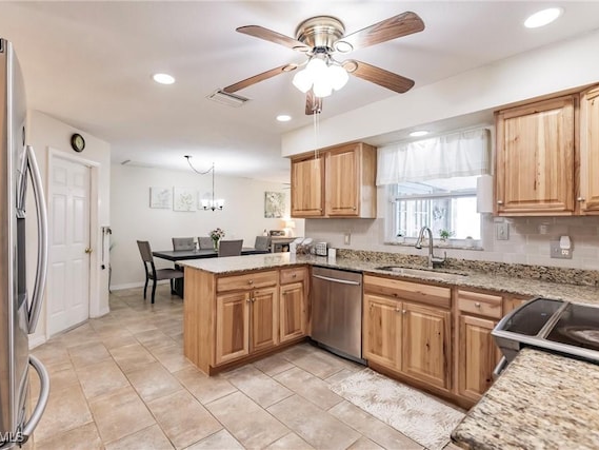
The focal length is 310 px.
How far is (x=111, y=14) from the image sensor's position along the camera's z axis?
66.6 inches

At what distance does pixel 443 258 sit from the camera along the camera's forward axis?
2887 millimetres

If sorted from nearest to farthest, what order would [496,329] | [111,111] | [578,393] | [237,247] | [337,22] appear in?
[578,393] < [496,329] < [337,22] < [111,111] < [237,247]

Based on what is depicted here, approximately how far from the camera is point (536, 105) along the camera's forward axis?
220 cm

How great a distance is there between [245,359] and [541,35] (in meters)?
3.23

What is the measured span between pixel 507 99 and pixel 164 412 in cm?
325

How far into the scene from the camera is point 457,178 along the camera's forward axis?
3.01m

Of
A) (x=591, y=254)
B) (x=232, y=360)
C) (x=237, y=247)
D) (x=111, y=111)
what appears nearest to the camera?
(x=591, y=254)

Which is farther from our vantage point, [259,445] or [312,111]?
[312,111]

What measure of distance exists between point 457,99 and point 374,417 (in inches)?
95.7

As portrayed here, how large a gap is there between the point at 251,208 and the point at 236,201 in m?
0.51

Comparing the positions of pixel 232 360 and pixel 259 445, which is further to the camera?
pixel 232 360

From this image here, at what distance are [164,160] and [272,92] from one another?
12.0 ft

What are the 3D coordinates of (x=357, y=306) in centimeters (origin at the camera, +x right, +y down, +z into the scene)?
(52, 74, 283)

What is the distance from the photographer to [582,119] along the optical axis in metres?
2.02

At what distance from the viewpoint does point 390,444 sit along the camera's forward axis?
1.84m

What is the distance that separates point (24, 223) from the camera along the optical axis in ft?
3.48

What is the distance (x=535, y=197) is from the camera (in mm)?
2193

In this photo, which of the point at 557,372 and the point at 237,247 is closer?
the point at 557,372

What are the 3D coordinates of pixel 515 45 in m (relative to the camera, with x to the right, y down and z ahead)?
(1.42, -1.18, 2.10)

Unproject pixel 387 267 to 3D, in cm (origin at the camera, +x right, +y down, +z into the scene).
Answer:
(87, 42, 310)

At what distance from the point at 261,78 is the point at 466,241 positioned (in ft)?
7.46

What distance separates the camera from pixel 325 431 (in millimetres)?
1943
